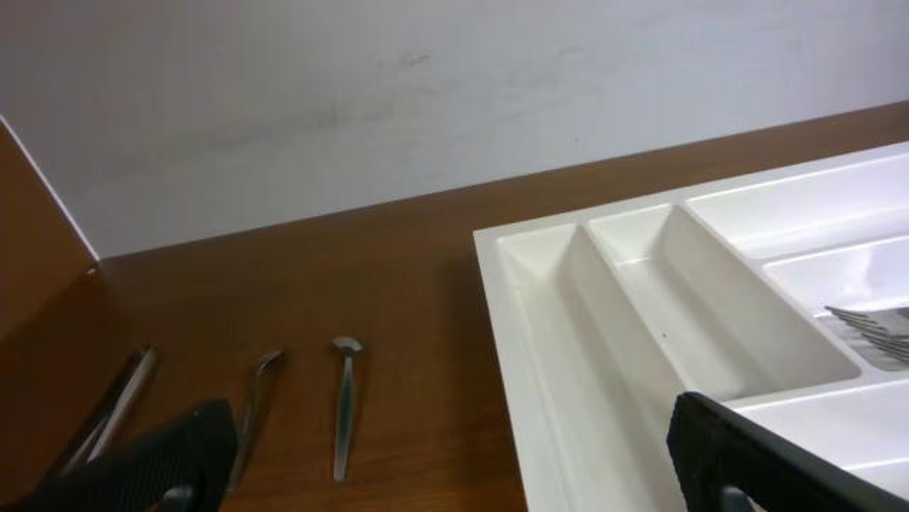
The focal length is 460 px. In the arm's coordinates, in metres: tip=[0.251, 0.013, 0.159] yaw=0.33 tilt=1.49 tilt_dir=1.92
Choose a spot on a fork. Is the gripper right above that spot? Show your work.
Fork: pixel (885, 322)
Where the gripper would land: below the image
Error right in the image ≈ 0.257 m
Error up in the image ≈ 0.173 m
Image right, in the arm's axes = (cos(yaw), sin(yaw)) = (cos(0.33), sin(0.33)) = (0.946, 0.324)
Image up, in the arm's axes = (-sin(yaw), cos(yaw)) = (-0.324, 0.946)
Move = error right * image right + error up * image up = 0.257 * (0.946, 0.324) + 0.173 * (-0.324, 0.946) = (0.187, 0.247) m
Target = tip + move = (0.251, 0.013) + (0.187, 0.247) = (0.438, 0.260) m
Length of the move = sqrt(0.187^2 + 0.247^2) = 0.310 m
Lined up (within 0.02 m)? 0.310 >= 0.02, so no
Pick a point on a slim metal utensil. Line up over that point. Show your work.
Slim metal utensil: pixel (348, 346)
Where the gripper would land: below the image
Error right in the image ≈ -0.125 m
Error up in the image ≈ 0.230 m
Image right, in the arm's axes = (cos(yaw), sin(yaw)) = (cos(0.33), sin(0.33)) = (0.946, 0.324)
Image up, in the arm's axes = (-sin(yaw), cos(yaw)) = (-0.324, 0.946)
Move = error right * image right + error up * image up = -0.125 * (0.946, 0.324) + 0.230 * (-0.324, 0.946) = (-0.193, 0.177) m
Target = tip + move = (0.251, 0.013) + (-0.193, 0.177) = (0.058, 0.190) m
Length of the move = sqrt((-0.193)^2 + 0.177^2) = 0.262 m
Lined up to begin with (within 0.02 m)? 0.262 >= 0.02, so no
